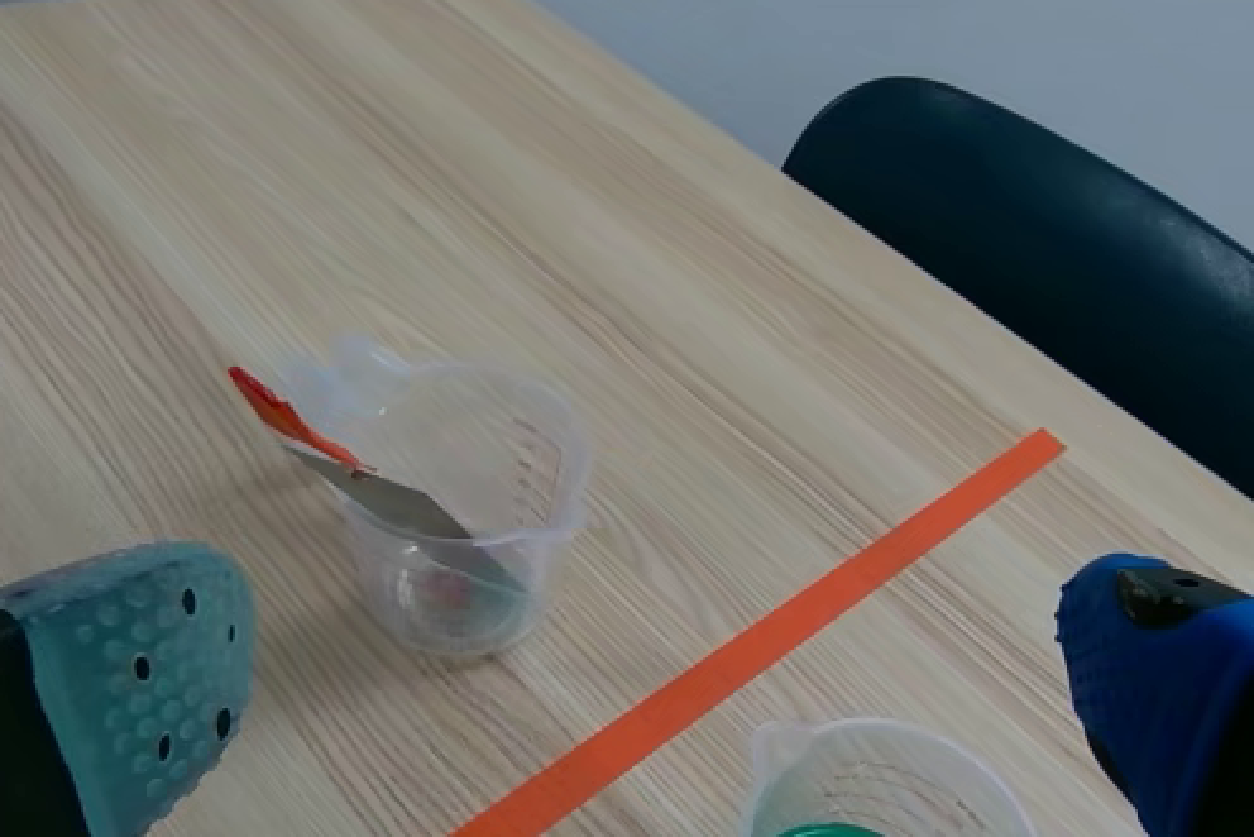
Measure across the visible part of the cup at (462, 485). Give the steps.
Real span ≈ 11.2 cm
Edge pixels: (417, 365), (520, 637)
Span in pixels = √((520 - 417)² + (637 - 365)²) = 291 px
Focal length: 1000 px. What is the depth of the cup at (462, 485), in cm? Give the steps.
Depth = focal length · real span / span in pixels = 1000 · 11.2 / 291 = 38.5 cm
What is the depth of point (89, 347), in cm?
46.3
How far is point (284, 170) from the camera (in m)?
0.577
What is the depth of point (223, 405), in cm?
45.6
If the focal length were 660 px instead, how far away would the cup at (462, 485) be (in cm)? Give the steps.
Depth = focal length · real span / span in pixels = 660 · 11.2 / 291 = 25.4 cm
